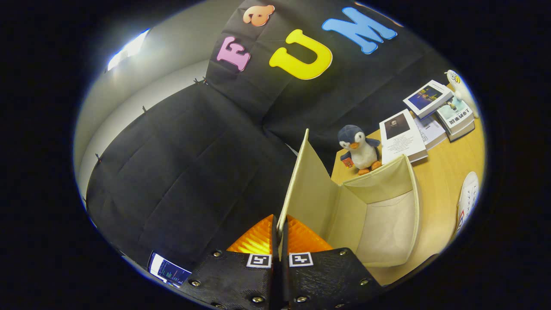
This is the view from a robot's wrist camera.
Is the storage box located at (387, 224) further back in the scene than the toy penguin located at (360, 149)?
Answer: No
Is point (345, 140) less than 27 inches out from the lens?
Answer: Yes
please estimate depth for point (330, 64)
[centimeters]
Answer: 53.7 centimeters
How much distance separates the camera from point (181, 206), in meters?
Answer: 0.581 meters
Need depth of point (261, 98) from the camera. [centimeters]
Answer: 90.6 centimeters
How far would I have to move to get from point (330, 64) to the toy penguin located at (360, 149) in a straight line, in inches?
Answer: 21.2 inches
